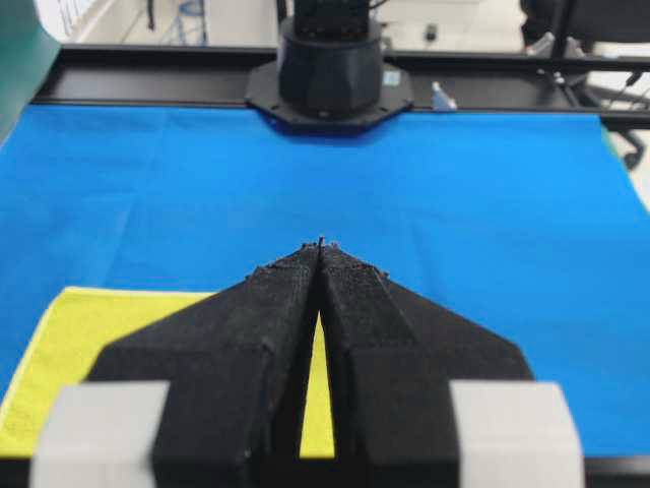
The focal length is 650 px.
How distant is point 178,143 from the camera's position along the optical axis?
2.256ft

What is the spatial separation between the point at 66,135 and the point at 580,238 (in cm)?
53.1

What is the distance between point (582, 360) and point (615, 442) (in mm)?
71

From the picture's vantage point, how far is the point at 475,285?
1.726ft

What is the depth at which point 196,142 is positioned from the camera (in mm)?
689

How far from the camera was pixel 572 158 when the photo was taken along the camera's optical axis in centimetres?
66.9

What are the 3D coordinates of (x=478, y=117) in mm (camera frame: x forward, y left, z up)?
(726, -186, 138)

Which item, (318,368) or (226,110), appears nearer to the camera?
(318,368)

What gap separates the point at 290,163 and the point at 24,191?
10.31 inches

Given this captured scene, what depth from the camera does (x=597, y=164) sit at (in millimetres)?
662

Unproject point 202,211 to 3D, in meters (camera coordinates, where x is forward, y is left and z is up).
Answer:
(0.605, 0.104, 0.026)

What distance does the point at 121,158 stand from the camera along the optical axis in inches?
26.31

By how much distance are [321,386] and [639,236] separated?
1.099 feet

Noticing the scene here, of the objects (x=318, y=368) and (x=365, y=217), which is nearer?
(x=318, y=368)

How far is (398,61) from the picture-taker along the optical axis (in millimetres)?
825

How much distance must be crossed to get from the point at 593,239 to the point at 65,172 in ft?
1.67

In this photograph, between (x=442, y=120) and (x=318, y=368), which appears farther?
(x=442, y=120)

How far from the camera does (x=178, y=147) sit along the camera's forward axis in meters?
0.68

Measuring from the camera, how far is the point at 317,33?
659mm

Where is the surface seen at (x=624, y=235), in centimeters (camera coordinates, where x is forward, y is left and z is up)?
(57.3, -27.6, 0.4)

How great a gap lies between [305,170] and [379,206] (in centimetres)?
9.0
